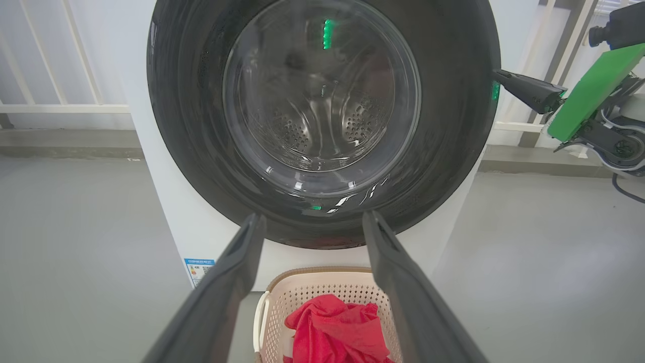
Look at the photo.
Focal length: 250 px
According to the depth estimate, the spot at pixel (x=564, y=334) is 616 millimetres from the camera.
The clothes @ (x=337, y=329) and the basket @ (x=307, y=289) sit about 108 millimetres from each other.
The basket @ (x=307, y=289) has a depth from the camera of 548 millimetres.
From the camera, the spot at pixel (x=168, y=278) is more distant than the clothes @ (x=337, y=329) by 124 millimetres.
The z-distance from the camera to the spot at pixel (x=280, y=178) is 472 millimetres.
